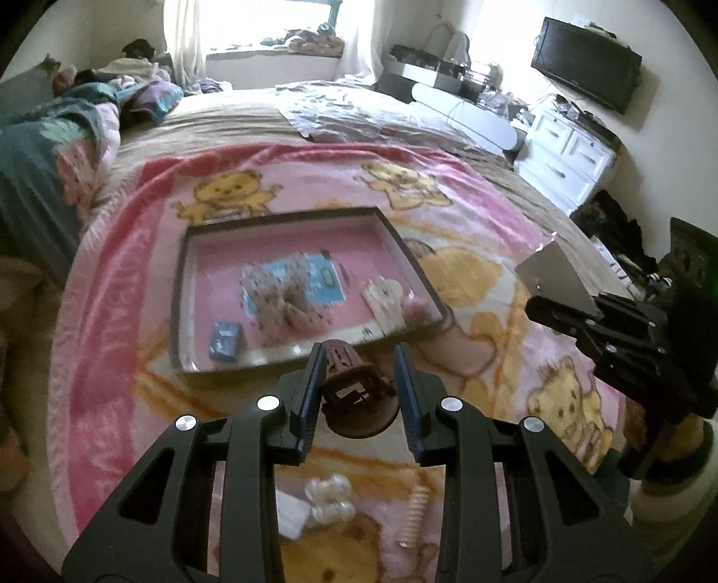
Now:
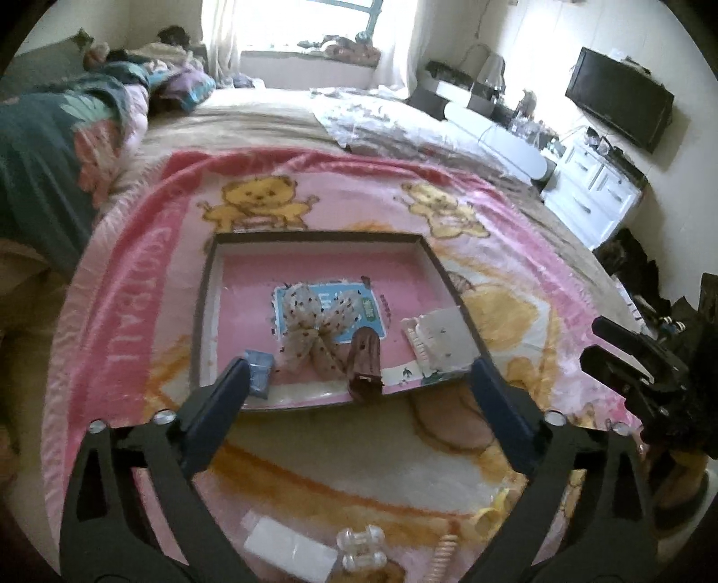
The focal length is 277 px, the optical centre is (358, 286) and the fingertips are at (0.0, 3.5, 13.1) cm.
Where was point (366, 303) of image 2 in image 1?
[325, 273]
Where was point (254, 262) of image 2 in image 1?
[224, 248]
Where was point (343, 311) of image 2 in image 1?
[304, 281]
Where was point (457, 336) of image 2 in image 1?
[415, 297]
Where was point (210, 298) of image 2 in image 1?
[186, 284]
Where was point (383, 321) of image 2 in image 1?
[343, 287]
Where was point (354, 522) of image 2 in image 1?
[322, 474]
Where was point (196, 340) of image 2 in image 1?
[174, 321]
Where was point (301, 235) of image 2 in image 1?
[264, 219]
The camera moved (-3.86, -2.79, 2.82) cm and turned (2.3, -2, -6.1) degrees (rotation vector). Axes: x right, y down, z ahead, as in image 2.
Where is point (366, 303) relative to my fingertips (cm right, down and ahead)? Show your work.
In image 1: (325, 273)
Lens distortion: small
Corrected for the turn = (325, 273) rotated by (-2.3, 2, 6.1) degrees = (336, 281)
Shift in x = 336 - 366 = -30 px
Pixels from centre = 336 - 358 = -22 px
Depth = (focal length * move right - pixels from centre * move ahead) / shift = (277 * (-3.86) - (-22) * 2.82) / (-30) = (-1069.22 - (-62.04)) / (-30) = -1007.18 / (-30) = 33.6 cm
Right of the camera = (x - centre x) * depth / focal length = (366 - 358) * 33.6 / 277 = 1.0 cm
Down from the camera = (y - centre y) * depth / focal length = (303 - 286) * 33.6 / 277 = 2.1 cm
From the fingertips = (right, down, depth) - fingertips = (1.0, 2.1, 33.6) - (0.0, 3.5, 13.1) = (1.0, -1.4, 20.5) cm
Between the fingers? no
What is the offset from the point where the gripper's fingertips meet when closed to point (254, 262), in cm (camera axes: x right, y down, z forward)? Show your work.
In image 1: (224, 248)
Lens distortion: too large to triangulate
Depth ≈ 34.6 cm
Right of the camera ≈ -13.7 cm
Down from the camera ≈ -3.1 cm
From the fingertips = (right, down, depth) - fingertips = (-13.7, -3.1, 34.6) - (0.0, 3.5, 13.1) = (-13.7, -6.6, 21.5) cm
Between the fingers? no
